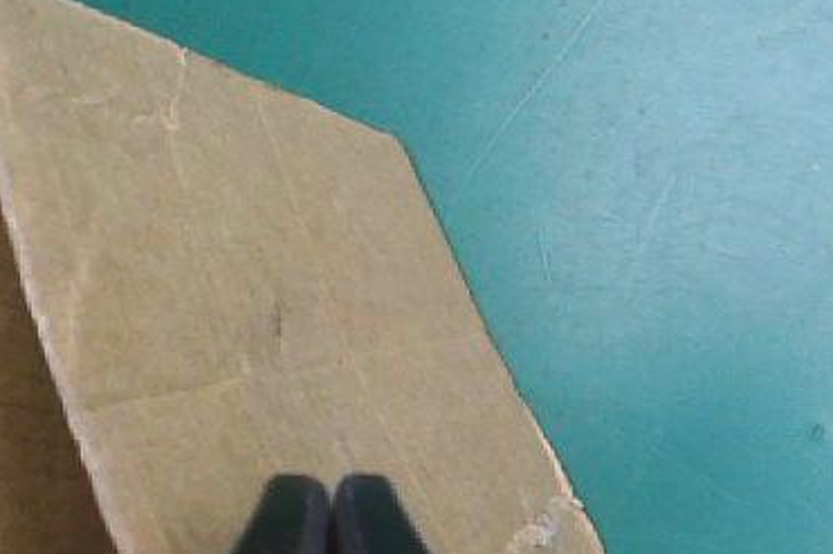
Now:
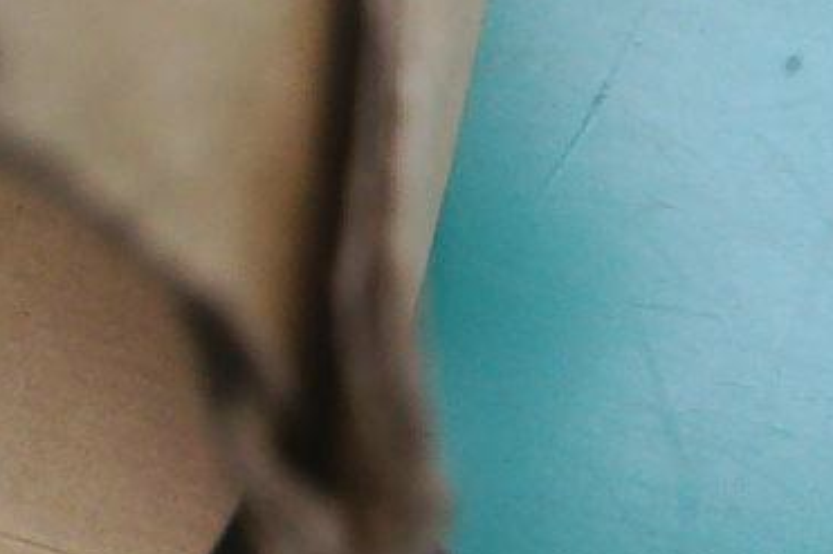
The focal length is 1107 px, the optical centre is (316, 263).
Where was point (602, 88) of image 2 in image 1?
[653, 437]
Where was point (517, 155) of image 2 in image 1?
[581, 487]
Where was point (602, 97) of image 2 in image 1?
[653, 445]
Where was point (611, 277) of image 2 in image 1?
out of view
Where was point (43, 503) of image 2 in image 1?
out of view
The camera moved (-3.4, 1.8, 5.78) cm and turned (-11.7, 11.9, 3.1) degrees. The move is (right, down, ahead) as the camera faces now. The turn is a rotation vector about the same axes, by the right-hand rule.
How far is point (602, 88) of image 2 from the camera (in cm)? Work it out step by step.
In image 1: (653, 437)
Lens distortion: small
With the camera's turn undone = (653, 437) rotated by (11.7, -11.9, -3.1) degrees = (413, 195)
Parallax in x = 413 - 602 = -189 px
Pixels from centre = 413 - 316 = 97 px
Depth = (focal length · move right - pixels from centre · move ahead) / parallax = (1107 · (-3.4) - 97 · 5.78) / (-189) = (-3763.8 - 560.66) / (-189) = -4324.46 / (-189) = 22.9 cm
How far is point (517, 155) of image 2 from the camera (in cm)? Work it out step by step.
In image 1: (581, 487)
Lens distortion: small
With the camera's turn undone = (581, 487) rotated by (11.7, -11.9, -3.1) degrees = (348, 247)
Parallax in x = 348 - 517 = -169 px
Pixels from centre = 348 - 316 = 32 px
Depth = (focal length · move right - pixels from centre · move ahead) / parallax = (1107 · (-3.4) - 32 · 5.78) / (-169) = (-3763.8 - 184.96) / (-169) = -3948.76 / (-169) = 23.4 cm
